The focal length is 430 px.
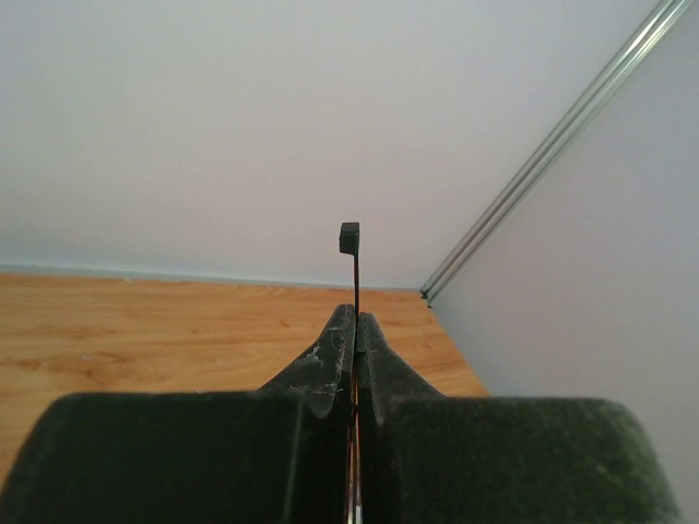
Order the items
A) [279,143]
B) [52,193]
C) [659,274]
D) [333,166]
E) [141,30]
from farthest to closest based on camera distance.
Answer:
[659,274], [333,166], [279,143], [52,193], [141,30]

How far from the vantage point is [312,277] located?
0.82 meters

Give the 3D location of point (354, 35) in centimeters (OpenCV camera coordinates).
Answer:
(-0.2, -28.5, 52.3)

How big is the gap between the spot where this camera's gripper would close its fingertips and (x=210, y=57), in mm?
434

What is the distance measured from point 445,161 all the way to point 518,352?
42.2 cm

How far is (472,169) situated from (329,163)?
315 millimetres

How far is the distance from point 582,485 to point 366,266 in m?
0.85

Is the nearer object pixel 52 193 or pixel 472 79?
pixel 52 193

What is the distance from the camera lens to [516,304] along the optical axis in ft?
2.93

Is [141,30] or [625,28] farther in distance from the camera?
[625,28]

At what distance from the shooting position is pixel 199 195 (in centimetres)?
58.3

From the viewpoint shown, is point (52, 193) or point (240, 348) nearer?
point (52, 193)

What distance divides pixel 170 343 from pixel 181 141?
0.26 metres

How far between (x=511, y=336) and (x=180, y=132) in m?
0.73

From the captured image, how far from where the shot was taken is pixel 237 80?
498mm

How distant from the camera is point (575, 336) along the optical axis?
79.8 cm

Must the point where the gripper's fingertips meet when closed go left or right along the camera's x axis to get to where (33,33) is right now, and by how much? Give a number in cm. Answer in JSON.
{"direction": "left", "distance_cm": 29.5}

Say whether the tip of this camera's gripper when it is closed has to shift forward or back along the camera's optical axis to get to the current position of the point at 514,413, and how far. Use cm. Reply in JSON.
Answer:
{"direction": "back", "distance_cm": 11.6}

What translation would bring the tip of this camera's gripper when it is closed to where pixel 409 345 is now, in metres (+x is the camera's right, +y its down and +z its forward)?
(0.103, 0.136, 0.681)

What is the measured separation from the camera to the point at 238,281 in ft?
2.35

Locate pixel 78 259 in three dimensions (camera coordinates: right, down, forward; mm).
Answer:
(-373, -9, 565)

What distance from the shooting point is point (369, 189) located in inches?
28.58

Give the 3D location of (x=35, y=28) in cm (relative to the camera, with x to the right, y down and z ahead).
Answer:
(-29.2, -21.6, 38.5)

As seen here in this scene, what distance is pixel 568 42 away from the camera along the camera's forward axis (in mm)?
693

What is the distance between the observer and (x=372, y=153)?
672 mm

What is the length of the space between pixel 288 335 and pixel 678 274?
2.102 feet

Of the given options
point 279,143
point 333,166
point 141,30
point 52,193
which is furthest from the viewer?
point 333,166
